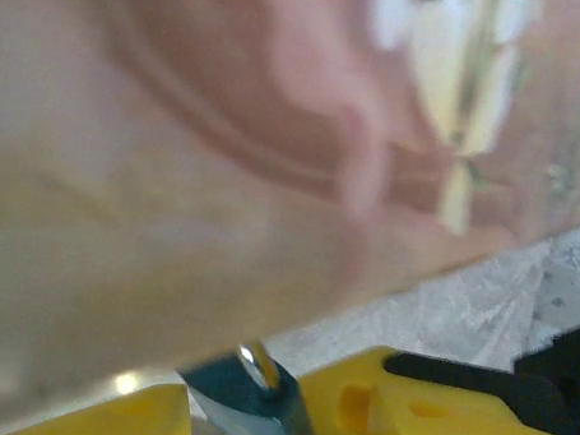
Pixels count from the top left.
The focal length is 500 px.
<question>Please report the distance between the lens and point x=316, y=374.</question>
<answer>I'd estimate 109 millimetres.</answer>
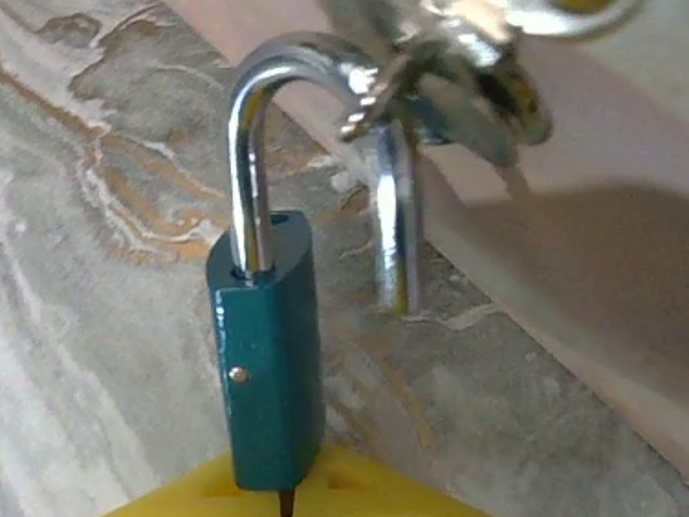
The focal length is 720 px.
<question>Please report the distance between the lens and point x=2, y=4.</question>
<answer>I'd estimate 117 millimetres.</answer>
